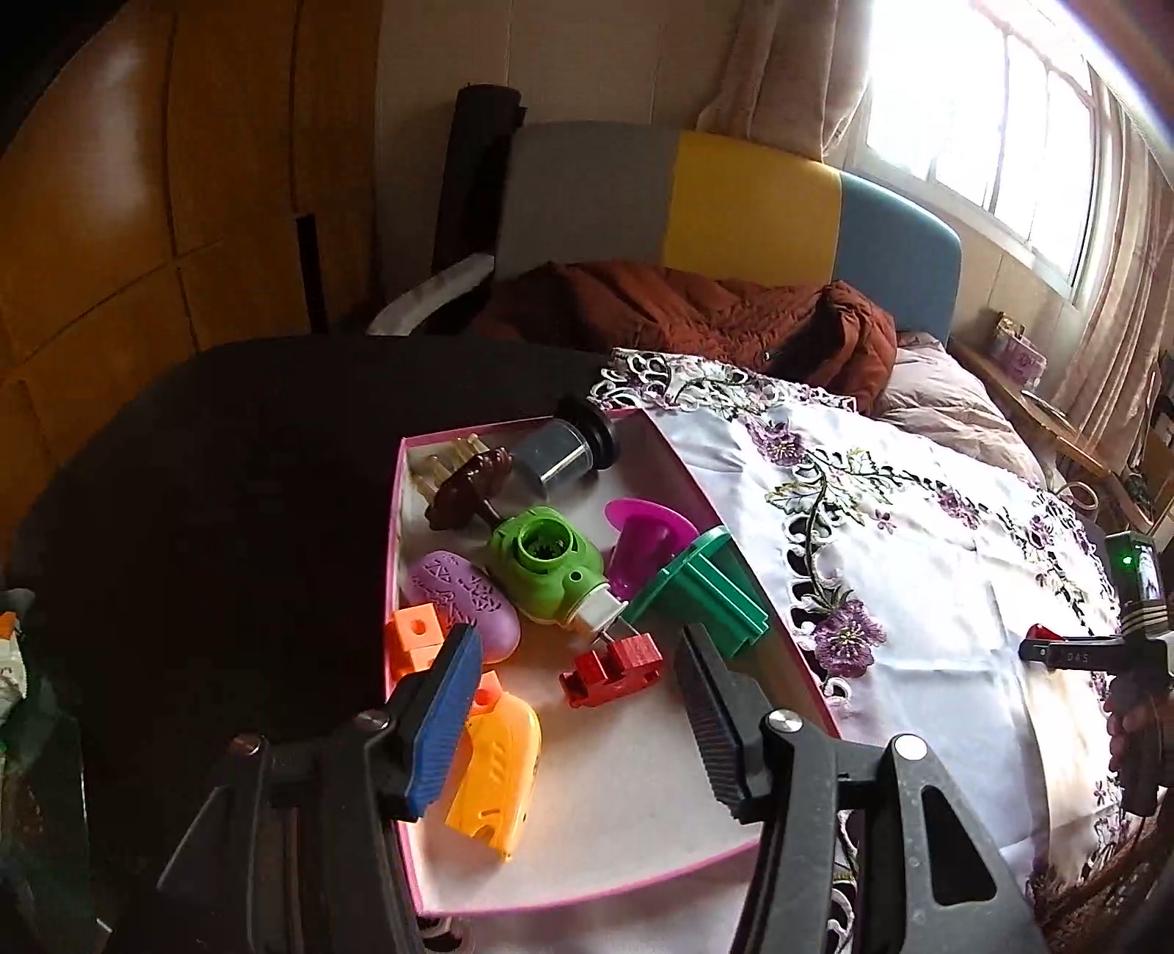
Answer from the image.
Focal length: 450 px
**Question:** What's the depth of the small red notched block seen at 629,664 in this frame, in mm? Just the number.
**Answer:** 187

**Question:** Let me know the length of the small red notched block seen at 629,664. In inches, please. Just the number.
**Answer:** 1.8

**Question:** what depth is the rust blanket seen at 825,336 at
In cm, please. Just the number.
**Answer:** 62.5

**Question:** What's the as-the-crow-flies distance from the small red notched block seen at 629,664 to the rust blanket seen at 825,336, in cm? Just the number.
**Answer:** 68.6

